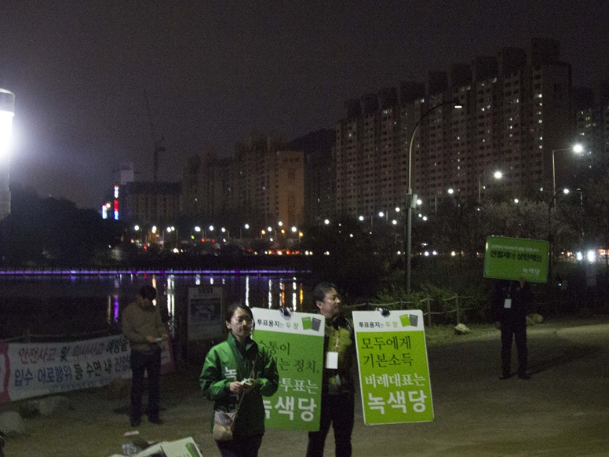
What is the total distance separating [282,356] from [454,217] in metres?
41.7

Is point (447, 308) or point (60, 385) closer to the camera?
point (60, 385)

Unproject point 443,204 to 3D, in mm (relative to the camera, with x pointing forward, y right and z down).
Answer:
(52371, 7915, -1358)

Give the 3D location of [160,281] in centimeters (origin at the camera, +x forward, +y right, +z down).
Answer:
(7309, -1115, 412)

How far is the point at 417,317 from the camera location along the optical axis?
29.1 ft

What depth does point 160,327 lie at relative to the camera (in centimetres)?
1235

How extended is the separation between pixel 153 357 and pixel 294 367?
4734 millimetres

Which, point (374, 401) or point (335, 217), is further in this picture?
point (335, 217)

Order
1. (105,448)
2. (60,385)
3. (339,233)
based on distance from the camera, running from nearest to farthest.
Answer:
1. (105,448)
2. (60,385)
3. (339,233)

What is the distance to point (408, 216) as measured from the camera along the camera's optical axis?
2529 centimetres

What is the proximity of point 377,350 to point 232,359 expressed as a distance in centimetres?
241

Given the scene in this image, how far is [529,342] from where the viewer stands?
20.6 metres

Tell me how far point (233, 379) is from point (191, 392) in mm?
9396

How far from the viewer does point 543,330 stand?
24406mm

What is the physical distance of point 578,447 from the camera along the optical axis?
9.78 m

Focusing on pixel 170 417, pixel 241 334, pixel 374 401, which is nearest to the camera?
pixel 241 334

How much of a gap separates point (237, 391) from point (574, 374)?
10044 millimetres

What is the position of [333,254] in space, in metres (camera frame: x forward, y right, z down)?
(61.48, 1.91, 1.74)

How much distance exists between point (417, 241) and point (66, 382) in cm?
5124

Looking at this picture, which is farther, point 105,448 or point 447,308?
point 447,308

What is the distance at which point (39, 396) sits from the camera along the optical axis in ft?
51.8

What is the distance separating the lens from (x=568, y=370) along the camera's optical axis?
51.2ft

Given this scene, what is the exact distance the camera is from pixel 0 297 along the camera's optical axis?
160ft
